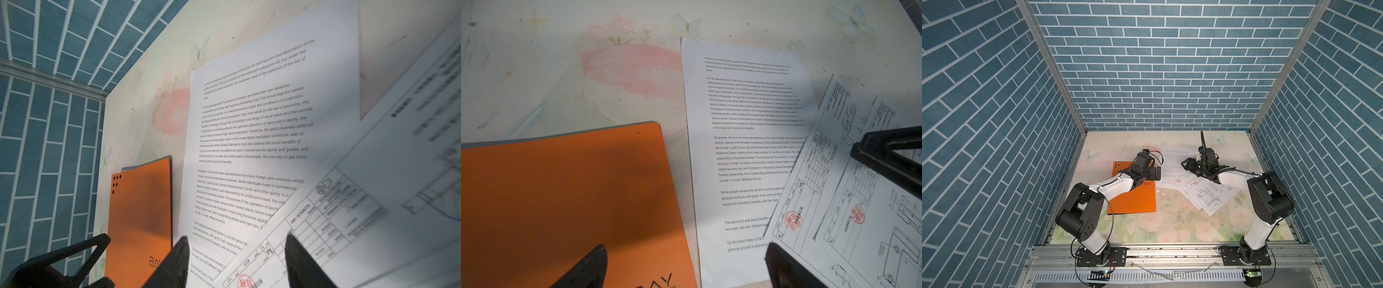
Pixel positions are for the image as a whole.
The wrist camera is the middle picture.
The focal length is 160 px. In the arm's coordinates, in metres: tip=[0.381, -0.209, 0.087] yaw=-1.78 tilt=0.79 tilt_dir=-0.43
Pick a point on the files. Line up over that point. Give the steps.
Files: pixel (746, 149)
Where the gripper would land: (669, 232)
Gap right in the picture ≈ 0.097 m
Gap up in the picture ≈ 0.088 m
Picture right, in the arm's axes = (cos(yaw), sin(yaw)) = (cos(-1.78), sin(-1.78)) = (-0.208, -0.978)
Picture up, in the arm's axes = (-sin(yaw), cos(yaw)) = (0.978, -0.208)
Move = gap right × picture right + gap up × picture up = 0.097 × (-0.208, -0.978) + 0.088 × (0.978, -0.208) = (0.066, -0.113) m
Goal = tip + move = (0.381, -0.209) + (0.066, -0.113) = (0.447, -0.322) m
Length of the move = √(0.066² + (-0.113)²) = 0.131 m
Lined up already (within 0.02 m)? 0.131 ≥ 0.02, so no
